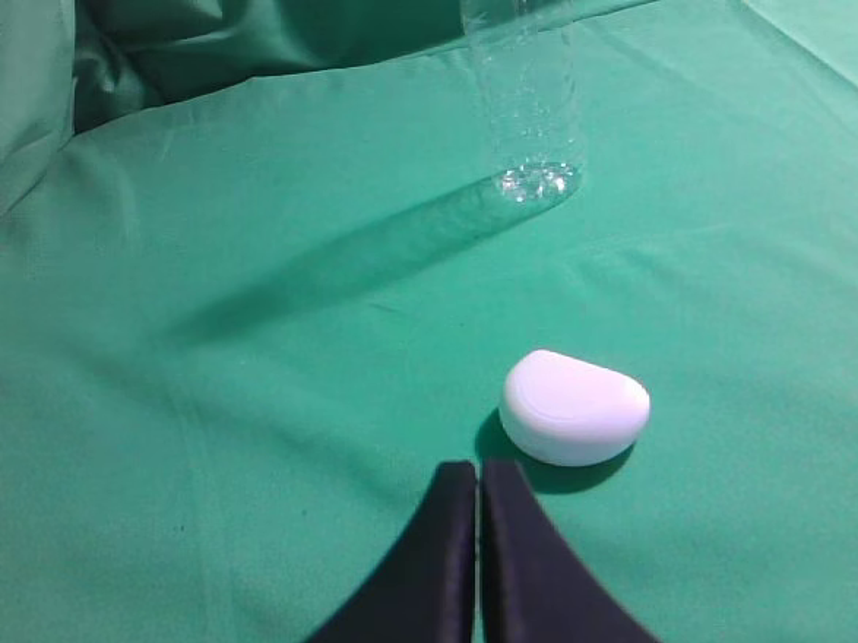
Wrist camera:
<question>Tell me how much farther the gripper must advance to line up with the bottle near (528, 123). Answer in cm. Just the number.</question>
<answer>31.8</answer>
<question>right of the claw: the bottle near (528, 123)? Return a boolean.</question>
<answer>True</answer>
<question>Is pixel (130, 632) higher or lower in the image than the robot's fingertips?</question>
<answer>Lower</answer>
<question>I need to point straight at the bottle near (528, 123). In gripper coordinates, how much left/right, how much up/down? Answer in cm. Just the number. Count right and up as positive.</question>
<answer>(3.0, 3.4)</answer>
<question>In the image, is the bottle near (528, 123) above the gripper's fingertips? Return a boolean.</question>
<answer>True</answer>
